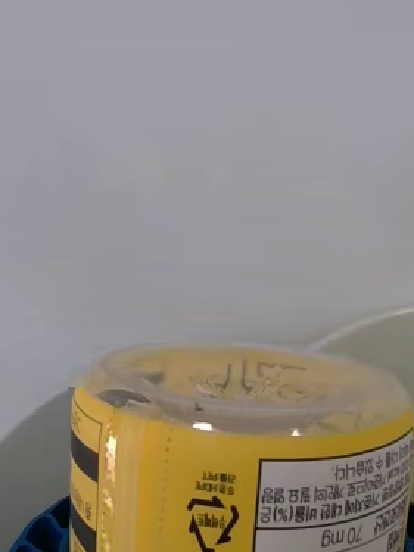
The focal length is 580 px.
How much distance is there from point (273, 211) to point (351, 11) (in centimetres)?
12.1

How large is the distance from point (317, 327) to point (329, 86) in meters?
0.166

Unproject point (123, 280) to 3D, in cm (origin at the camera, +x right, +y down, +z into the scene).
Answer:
(-6.2, 0.4, 43.1)

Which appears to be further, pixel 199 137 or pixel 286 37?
pixel 199 137

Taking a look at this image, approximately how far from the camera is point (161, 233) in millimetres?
404

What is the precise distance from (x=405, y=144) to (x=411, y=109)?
0.020m

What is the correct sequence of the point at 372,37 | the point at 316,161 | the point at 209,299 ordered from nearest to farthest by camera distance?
1. the point at 372,37
2. the point at 316,161
3. the point at 209,299

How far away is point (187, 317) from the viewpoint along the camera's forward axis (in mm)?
436

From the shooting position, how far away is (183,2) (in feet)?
1.079

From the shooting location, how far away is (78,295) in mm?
446

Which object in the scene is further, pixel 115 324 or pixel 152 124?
pixel 115 324

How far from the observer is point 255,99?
0.344 meters

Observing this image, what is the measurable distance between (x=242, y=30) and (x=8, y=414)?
1.254 ft

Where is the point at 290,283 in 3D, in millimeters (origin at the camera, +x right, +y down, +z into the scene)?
(58, 6, 400)

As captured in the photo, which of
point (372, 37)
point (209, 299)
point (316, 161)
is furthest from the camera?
point (209, 299)

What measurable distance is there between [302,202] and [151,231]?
0.349ft

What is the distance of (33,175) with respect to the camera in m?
0.403

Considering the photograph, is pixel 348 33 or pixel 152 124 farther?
pixel 152 124

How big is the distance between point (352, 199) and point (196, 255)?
11.2 cm

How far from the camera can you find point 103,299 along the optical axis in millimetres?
443

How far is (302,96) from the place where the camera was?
1.105ft

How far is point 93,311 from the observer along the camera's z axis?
0.451m

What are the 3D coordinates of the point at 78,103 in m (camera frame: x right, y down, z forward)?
(-0.080, -0.108, 0.371)
